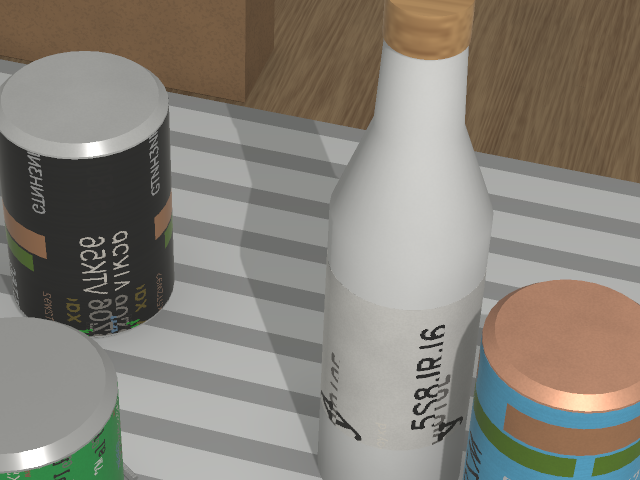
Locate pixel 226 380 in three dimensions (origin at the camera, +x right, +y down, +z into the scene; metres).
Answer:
(-0.041, 0.062, 0.741)

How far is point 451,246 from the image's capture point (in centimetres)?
59.7

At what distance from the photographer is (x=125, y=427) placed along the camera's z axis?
2.357 feet

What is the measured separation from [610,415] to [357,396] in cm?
11.1

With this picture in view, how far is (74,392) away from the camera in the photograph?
1.907ft

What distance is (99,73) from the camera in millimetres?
724

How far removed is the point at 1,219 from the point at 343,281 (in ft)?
0.850

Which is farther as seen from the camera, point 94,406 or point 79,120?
point 79,120

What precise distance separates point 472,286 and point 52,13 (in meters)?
1.715

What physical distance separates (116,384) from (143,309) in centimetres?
16.6

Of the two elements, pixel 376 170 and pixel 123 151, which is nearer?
pixel 376 170

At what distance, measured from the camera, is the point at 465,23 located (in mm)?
554

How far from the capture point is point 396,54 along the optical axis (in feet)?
1.845

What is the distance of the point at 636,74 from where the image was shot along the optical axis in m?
2.344

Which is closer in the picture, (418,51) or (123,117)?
(418,51)

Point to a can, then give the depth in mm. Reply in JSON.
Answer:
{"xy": [87, 191], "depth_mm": 698}

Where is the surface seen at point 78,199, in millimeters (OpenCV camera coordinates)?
(-100, -17, 700)

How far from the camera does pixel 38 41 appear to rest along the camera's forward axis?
2289 mm
